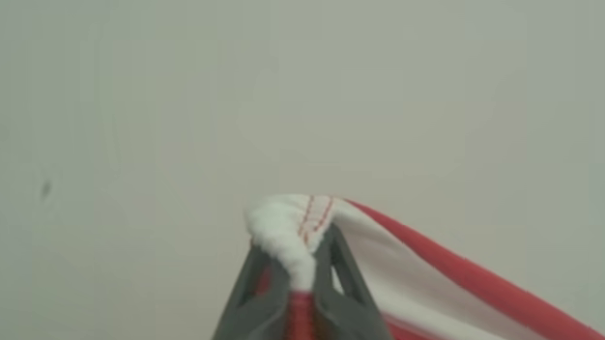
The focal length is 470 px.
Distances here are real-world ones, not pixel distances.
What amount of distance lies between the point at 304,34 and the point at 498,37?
17.0 cm

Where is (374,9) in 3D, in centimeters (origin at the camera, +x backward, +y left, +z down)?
(-37.7, -5.5, -12.2)

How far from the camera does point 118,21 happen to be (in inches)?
12.80

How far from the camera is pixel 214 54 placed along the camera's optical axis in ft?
1.123

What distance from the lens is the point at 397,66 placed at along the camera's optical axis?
39.0cm

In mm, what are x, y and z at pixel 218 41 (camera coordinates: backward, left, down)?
(-342, 59, -91)

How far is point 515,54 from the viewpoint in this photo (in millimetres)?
420

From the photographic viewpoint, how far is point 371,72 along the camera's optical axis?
385 mm

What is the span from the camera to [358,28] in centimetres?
37.5

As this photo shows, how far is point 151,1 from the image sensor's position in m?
0.331

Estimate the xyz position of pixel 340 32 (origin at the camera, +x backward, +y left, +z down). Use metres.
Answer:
(-0.371, -0.029, -0.104)

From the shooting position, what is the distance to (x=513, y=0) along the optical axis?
1.352 ft

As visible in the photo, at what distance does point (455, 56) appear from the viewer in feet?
1.323
